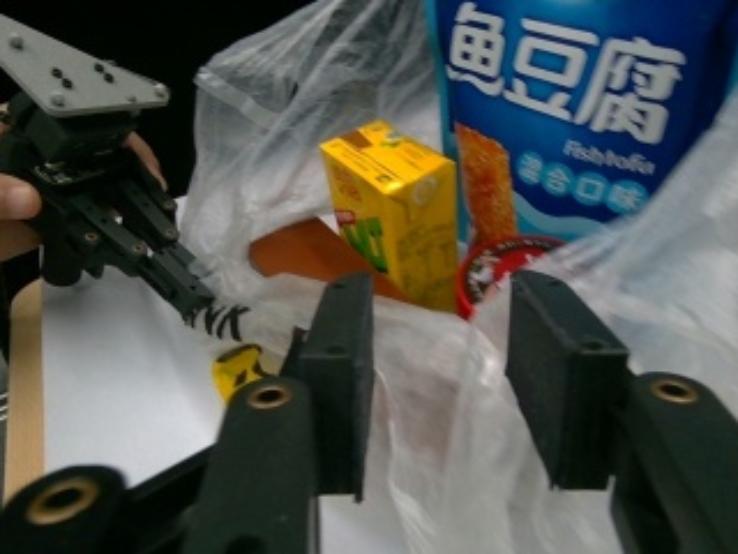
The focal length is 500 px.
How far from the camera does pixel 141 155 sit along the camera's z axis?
1.008ft

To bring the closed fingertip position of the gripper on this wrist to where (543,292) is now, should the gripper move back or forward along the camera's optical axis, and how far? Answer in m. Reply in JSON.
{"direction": "back", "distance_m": 0.022}

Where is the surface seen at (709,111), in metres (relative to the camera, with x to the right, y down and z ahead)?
(0.117, -0.057, 0.164)

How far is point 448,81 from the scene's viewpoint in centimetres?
26.4

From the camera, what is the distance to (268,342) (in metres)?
0.251

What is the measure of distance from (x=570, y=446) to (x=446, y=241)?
7.50 inches

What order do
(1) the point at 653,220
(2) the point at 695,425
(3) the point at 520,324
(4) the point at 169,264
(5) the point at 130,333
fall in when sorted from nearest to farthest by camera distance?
(2) the point at 695,425, (3) the point at 520,324, (1) the point at 653,220, (4) the point at 169,264, (5) the point at 130,333

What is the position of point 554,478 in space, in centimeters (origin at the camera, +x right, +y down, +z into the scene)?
(3.0, 3.2, 7.8)

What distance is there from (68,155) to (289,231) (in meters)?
0.118

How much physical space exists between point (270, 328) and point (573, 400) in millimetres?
191

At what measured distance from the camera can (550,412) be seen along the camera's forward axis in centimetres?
7.9

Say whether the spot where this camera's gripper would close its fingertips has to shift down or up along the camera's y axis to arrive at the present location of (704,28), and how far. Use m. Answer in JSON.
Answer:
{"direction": "up", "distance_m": 0.088}

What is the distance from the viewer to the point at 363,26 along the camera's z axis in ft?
0.915

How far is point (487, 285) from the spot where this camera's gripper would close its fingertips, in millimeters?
107

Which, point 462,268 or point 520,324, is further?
point 462,268

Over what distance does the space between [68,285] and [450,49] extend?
0.940ft

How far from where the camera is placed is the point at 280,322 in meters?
0.245

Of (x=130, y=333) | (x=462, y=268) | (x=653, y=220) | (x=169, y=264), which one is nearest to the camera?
(x=653, y=220)

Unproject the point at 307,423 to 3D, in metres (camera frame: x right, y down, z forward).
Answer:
(-0.008, 0.018, 0.063)

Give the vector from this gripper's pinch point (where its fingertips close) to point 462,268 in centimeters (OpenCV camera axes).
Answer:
(2.6, -1.0, 11.3)

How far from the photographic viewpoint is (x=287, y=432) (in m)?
0.062

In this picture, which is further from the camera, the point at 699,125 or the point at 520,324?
the point at 699,125

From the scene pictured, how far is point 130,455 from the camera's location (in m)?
0.266

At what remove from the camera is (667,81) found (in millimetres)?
169

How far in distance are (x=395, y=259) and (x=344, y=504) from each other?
0.117 metres
